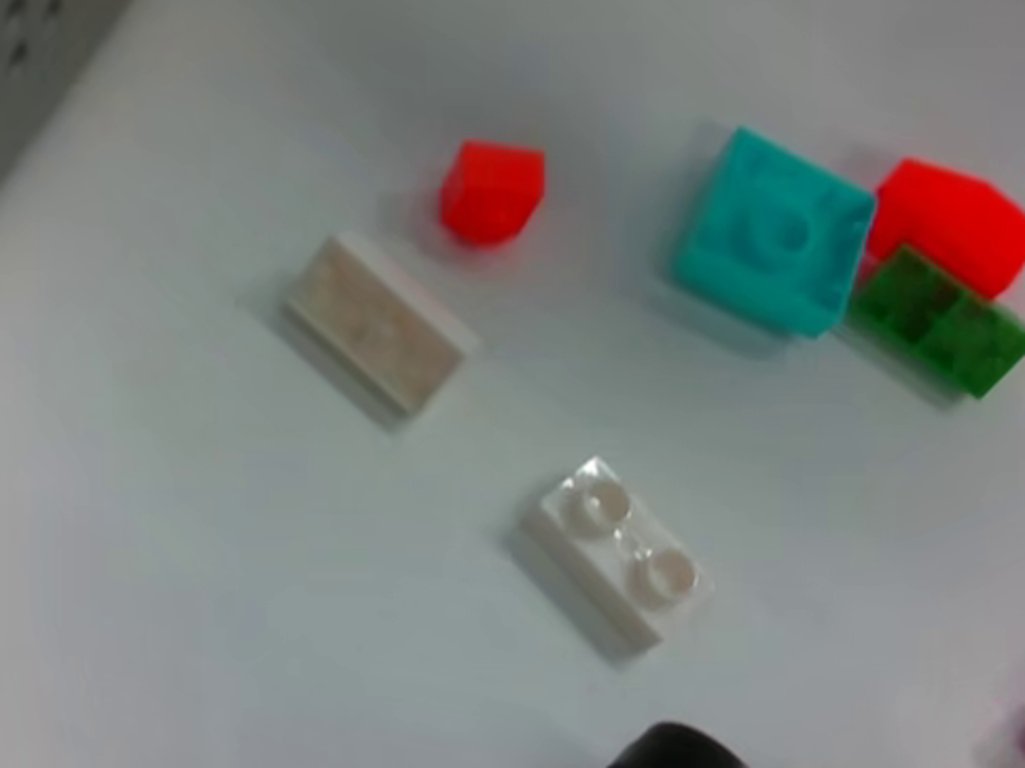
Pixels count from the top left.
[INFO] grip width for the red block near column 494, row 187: 2 centimeters.
